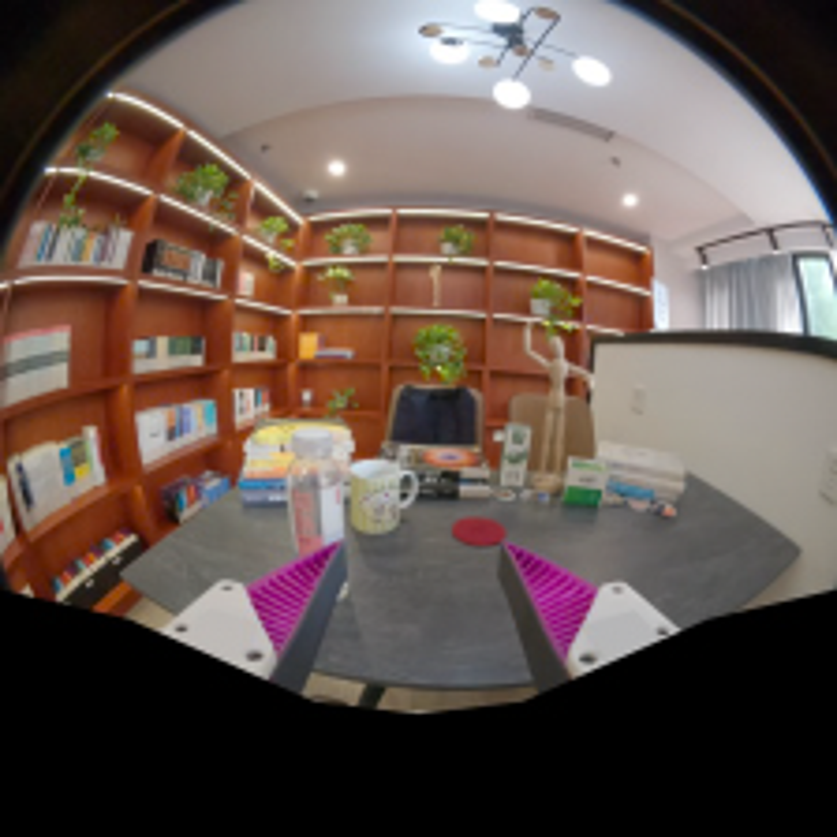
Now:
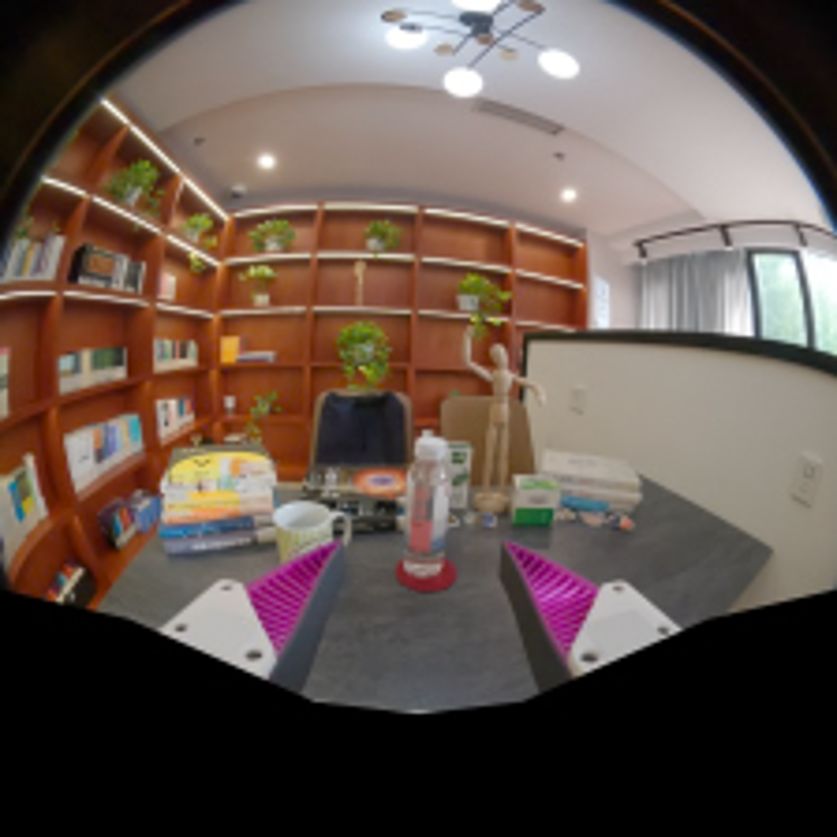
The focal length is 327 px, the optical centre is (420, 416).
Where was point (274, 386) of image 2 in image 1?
[352, 382]
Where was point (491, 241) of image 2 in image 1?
[561, 246]
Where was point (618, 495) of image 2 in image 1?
[663, 483]
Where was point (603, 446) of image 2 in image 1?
[659, 445]
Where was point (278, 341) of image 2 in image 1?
[356, 340]
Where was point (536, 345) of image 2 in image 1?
[602, 348]
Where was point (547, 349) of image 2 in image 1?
[612, 351]
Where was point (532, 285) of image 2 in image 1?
[602, 291]
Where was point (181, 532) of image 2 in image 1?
[259, 484]
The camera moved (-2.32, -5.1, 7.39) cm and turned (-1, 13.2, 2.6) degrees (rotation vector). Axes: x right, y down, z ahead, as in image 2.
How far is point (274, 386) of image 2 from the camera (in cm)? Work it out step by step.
Same point in image 1: (352, 382)
Lens distortion: too large to triangulate
Depth by eye: about 256.4 cm
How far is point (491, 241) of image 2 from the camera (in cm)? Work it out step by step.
Same point in image 1: (561, 246)
Lens distortion: too large to triangulate
Depth by eye: about 255.0 cm
